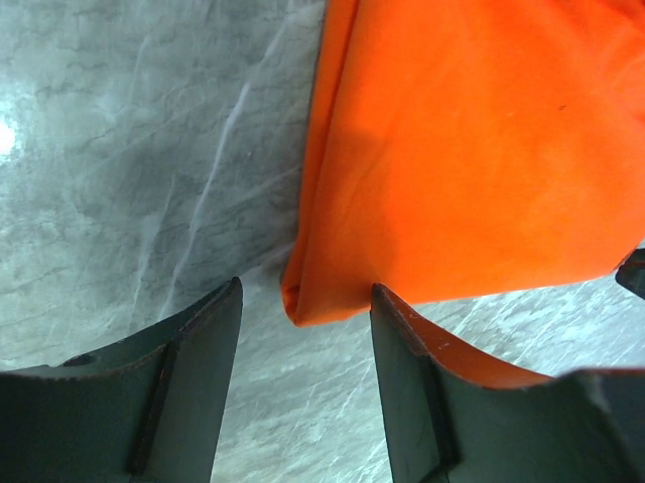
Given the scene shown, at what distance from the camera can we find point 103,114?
0.103m

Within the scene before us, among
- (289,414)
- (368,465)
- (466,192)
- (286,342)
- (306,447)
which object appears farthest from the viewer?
(368,465)

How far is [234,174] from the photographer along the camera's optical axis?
0.421 ft

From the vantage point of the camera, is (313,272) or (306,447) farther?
(306,447)

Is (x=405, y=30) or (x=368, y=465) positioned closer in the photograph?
(x=405, y=30)

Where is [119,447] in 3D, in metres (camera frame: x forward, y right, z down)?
(0.064, -0.033, 0.034)

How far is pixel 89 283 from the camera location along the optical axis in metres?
0.127

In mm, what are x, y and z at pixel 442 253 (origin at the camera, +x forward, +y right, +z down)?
(170, 52, 4)

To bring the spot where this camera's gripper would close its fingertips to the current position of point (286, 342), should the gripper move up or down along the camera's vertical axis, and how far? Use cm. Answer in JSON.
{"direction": "down", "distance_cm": 2.8}

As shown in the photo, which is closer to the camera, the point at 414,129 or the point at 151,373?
the point at 151,373

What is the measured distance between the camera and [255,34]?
109 mm

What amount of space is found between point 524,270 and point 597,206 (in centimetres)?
4.8

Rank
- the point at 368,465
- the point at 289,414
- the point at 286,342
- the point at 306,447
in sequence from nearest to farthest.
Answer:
the point at 286,342
the point at 289,414
the point at 306,447
the point at 368,465

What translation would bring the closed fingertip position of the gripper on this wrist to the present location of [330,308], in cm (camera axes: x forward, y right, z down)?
(0.8, 0.9, 0.8)

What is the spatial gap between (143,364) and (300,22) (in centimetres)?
9.8

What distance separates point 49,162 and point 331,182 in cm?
8.1

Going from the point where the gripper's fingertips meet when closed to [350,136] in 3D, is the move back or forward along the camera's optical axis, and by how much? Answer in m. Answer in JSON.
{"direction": "back", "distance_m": 0.022}

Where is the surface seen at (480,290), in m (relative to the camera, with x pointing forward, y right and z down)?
(0.191, 0.077, 0.022)

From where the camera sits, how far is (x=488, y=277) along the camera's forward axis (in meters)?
0.188

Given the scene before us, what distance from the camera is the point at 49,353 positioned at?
0.443 ft

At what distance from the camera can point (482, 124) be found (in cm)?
14.8

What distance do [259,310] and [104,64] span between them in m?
0.103

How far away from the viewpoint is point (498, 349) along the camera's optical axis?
0.944ft

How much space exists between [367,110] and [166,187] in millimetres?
67

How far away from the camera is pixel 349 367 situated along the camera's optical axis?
218 millimetres

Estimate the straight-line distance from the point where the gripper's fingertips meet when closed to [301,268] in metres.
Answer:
0.009

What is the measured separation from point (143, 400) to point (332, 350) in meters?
0.140
